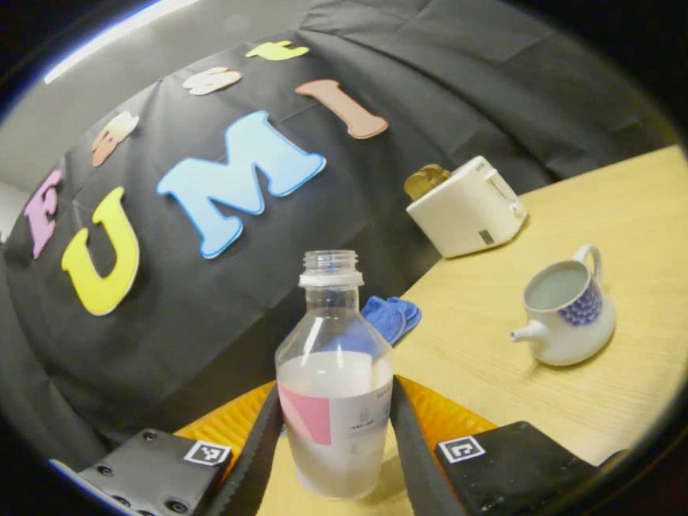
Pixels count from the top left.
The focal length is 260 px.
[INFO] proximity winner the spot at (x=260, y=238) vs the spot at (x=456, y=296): The spot at (x=456, y=296)
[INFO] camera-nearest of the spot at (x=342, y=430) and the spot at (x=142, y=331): The spot at (x=342, y=430)
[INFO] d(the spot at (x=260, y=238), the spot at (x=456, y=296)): 0.43 m
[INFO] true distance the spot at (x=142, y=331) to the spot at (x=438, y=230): 0.77 m
